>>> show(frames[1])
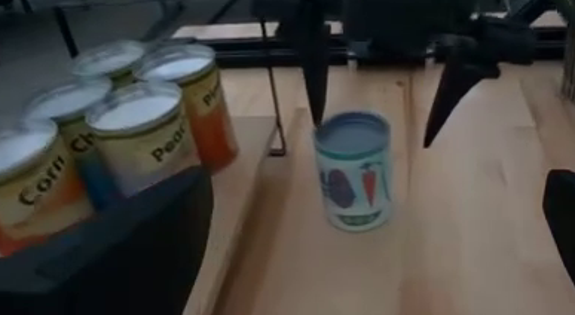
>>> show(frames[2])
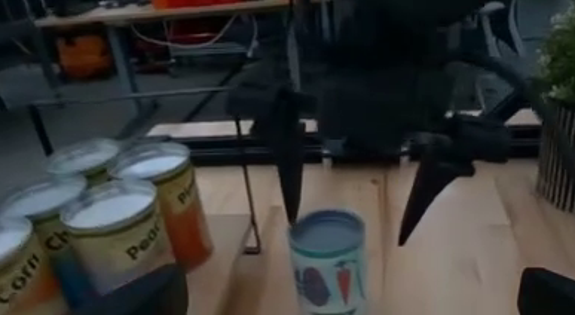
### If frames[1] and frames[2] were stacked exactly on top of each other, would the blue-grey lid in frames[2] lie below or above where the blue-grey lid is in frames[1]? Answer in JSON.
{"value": "below"}

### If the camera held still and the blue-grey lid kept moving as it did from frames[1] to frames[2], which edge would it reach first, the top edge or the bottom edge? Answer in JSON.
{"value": "the bottom edge"}

